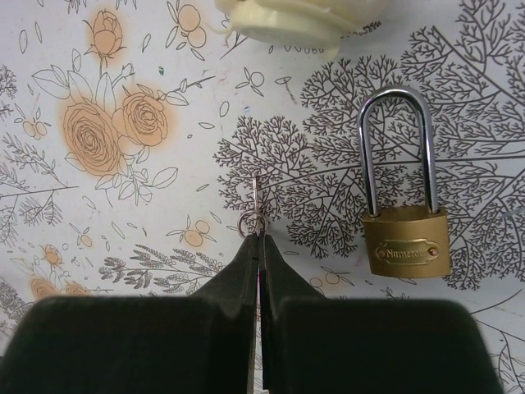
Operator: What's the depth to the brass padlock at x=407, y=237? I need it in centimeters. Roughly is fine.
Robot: Looks like 12 centimeters.
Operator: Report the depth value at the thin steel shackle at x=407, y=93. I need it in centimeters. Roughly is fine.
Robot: Somewhere near 11 centimeters.
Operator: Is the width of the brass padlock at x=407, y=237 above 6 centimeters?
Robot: nope
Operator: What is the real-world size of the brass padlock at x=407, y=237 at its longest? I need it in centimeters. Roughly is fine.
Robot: Maybe 7 centimeters.
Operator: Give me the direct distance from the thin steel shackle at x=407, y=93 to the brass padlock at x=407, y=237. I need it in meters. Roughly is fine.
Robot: ~0.05 meters
